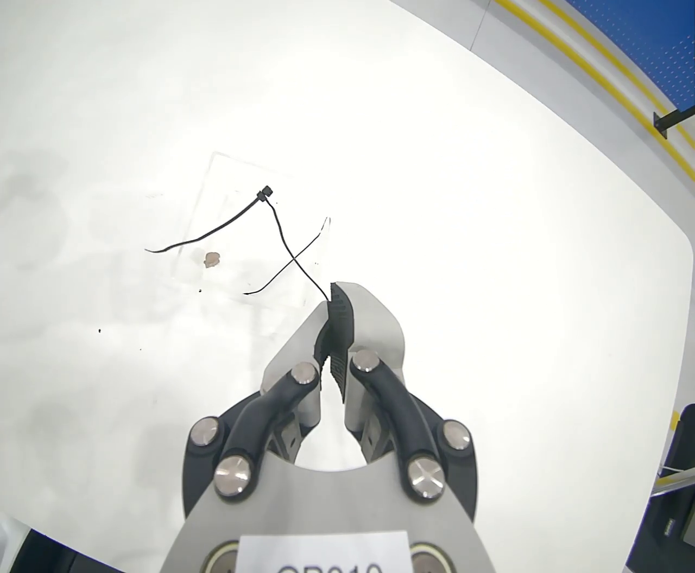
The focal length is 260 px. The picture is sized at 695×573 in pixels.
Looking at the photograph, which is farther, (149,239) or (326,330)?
(149,239)

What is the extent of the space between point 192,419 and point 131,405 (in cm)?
4.4

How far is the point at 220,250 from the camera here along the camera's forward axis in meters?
0.215

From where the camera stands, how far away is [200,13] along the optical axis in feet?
0.798

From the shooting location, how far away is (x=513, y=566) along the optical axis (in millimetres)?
226

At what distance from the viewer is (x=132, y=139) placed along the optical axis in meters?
0.211

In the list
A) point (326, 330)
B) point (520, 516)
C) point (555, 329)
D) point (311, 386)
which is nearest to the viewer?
point (311, 386)

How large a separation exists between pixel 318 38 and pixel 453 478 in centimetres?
38.1

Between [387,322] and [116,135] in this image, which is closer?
[387,322]

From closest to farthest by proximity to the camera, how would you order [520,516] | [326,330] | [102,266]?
1. [326,330]
2. [102,266]
3. [520,516]

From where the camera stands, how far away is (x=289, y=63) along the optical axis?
25.6 centimetres

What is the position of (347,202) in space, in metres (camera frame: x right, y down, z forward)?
(0.006, -0.076, 0.246)

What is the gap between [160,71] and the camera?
225mm

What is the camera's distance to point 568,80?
1346mm

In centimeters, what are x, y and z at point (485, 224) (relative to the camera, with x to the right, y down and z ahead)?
(15.6, -6.5, 27.8)

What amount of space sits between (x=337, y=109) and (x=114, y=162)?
8.08 inches

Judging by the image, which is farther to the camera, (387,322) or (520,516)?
(520,516)

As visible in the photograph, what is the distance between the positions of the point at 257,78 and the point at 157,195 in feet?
0.490

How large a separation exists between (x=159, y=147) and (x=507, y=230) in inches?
13.78

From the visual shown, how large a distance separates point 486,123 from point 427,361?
0.286 meters

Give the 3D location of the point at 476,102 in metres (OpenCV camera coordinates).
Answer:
(0.165, -0.221, 0.302)

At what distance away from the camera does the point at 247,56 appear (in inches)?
9.74

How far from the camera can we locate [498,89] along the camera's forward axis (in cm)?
31.3
